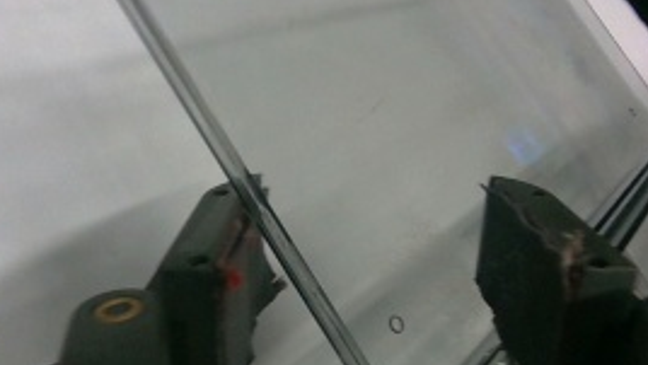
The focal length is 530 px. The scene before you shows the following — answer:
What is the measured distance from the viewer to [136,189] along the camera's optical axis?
0.123 meters

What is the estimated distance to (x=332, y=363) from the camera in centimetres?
12.3

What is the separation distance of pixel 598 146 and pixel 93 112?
23.1cm

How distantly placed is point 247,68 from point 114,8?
0.129 feet

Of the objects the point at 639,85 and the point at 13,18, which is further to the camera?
the point at 639,85

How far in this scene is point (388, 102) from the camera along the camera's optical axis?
0.185 m

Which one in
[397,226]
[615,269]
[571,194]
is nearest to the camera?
[615,269]

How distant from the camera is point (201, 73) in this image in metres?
0.149

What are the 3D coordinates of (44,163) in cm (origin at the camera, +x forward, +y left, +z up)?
(11.5, 6.1, 0.4)

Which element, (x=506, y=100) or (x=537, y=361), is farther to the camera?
(x=506, y=100)

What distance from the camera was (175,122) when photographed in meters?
0.138

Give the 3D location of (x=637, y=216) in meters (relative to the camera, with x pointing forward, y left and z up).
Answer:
(0.246, -0.148, -0.016)

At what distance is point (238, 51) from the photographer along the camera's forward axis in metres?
0.159

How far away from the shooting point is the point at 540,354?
0.076 meters

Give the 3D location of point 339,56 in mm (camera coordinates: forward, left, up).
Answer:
(183, -5, 43)

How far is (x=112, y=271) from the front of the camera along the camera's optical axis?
0.365ft

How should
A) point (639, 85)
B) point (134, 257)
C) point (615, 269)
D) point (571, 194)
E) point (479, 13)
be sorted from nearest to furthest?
point (615, 269)
point (134, 257)
point (571, 194)
point (479, 13)
point (639, 85)

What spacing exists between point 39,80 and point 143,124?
2.5cm

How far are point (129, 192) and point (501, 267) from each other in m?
0.083

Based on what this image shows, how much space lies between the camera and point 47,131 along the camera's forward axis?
119 millimetres

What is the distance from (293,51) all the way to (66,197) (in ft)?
0.286

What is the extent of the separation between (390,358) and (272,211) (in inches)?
1.80
